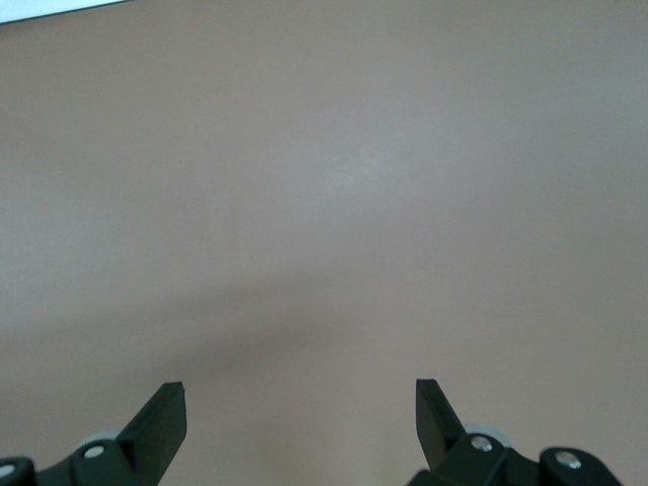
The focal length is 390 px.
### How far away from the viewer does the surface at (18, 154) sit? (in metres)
In this image, the depth of the surface at (18, 154) is roughly 0.608 m.

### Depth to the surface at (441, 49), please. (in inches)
Along the camera's viewing axis, the surface at (441, 49) is 23.8 in out.

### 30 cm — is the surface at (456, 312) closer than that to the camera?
No.

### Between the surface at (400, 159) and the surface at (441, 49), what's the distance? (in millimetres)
The surface at (400, 159) and the surface at (441, 49) sit about 181 mm from each other.

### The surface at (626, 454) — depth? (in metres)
Measured from the camera, the surface at (626, 454) is 0.666 m away.

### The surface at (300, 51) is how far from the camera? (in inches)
The surface at (300, 51) has a depth from the camera of 23.7 in.

